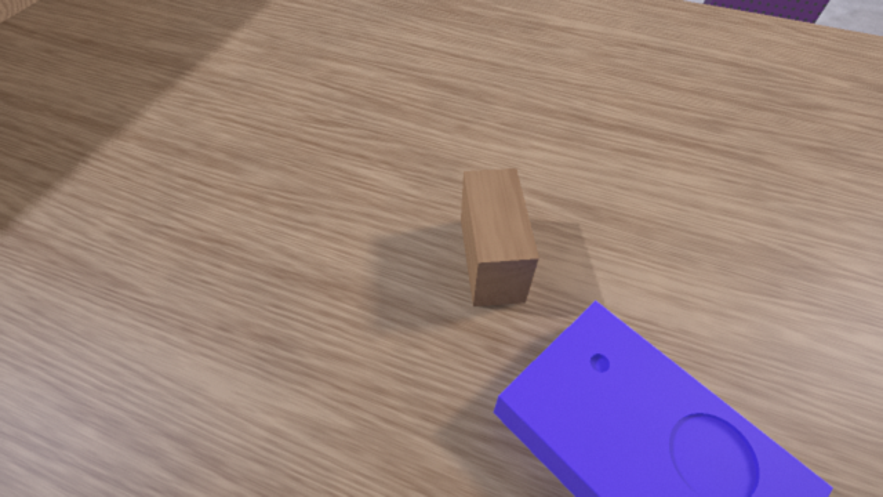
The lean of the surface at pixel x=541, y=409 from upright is 90°.
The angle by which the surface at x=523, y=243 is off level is 0°.
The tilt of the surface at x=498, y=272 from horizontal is 90°.
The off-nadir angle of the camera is 36°.
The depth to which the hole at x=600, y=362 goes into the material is 0.2 in.
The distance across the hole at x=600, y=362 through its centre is 0.5 in.
